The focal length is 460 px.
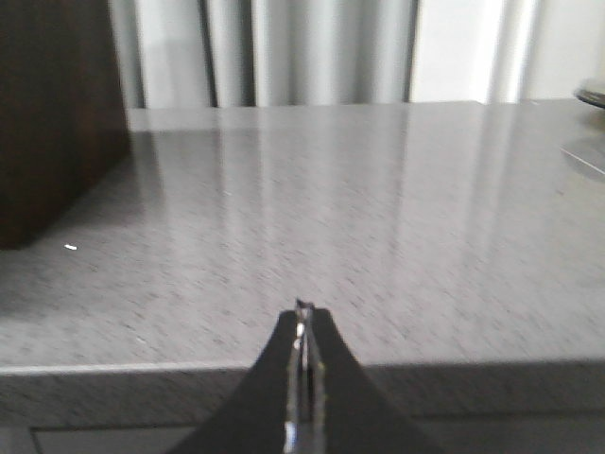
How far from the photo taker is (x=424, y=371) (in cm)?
23.1

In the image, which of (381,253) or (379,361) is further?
(381,253)

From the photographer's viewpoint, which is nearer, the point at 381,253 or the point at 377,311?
the point at 377,311

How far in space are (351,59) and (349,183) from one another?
1.390ft

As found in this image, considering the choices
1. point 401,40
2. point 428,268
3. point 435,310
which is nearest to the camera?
point 435,310

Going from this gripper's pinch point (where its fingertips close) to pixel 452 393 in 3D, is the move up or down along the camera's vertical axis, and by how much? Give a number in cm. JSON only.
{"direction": "down", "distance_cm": 5.7}

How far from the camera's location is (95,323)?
10.31 inches

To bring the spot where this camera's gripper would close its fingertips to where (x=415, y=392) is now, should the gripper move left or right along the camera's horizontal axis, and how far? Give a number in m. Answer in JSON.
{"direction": "right", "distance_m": 0.055}

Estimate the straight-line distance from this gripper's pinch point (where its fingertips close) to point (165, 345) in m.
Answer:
0.151

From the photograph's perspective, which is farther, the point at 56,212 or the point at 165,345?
the point at 56,212

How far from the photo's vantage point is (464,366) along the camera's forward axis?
23.0cm

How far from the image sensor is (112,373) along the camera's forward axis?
22.9 centimetres

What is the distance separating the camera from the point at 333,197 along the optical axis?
0.423m

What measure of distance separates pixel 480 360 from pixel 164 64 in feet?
2.328

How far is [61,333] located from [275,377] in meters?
0.218

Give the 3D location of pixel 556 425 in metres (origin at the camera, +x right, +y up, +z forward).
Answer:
(0.131, -0.108, 0.244)

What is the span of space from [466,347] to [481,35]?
723 millimetres

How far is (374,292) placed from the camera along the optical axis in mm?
285

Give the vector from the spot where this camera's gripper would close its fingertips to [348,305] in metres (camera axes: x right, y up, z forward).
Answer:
(0.024, -0.020, 0.156)

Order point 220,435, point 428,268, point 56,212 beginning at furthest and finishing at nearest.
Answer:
point 56,212
point 428,268
point 220,435

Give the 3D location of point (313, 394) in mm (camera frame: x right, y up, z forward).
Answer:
(1, -35, 92)

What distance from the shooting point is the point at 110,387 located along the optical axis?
232 mm

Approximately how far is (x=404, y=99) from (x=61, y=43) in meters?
0.597

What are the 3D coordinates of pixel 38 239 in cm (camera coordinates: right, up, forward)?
(-20.3, -1.7, 35.5)

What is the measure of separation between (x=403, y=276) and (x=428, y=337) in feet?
0.198

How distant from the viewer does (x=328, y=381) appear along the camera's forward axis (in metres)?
0.080

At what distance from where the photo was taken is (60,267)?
0.318 m
